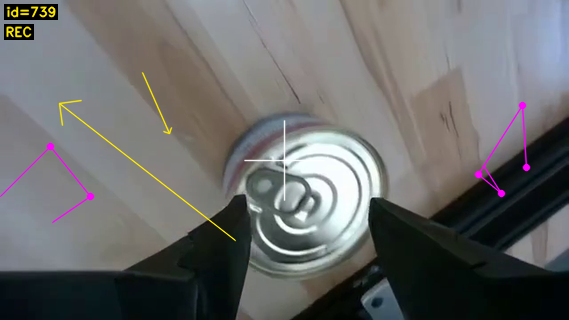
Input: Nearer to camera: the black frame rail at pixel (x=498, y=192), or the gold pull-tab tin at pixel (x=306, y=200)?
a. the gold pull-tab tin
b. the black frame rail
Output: a
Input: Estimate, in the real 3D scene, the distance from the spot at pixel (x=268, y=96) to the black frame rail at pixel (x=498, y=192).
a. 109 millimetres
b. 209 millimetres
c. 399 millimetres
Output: b
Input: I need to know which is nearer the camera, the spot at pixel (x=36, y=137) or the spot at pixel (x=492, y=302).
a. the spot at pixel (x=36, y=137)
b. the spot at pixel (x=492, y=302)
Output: b
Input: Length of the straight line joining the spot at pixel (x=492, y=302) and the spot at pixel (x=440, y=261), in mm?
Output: 14 millimetres
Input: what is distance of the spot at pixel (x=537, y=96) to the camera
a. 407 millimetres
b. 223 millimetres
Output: b
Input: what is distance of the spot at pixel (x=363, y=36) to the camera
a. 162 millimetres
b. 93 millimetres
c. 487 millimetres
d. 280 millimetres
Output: a
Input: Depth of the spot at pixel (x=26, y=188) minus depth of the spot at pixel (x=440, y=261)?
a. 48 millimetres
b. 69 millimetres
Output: b
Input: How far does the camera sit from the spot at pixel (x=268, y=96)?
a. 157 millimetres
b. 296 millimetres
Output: a
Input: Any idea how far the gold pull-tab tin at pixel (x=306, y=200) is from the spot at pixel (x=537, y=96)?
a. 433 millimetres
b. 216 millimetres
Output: b
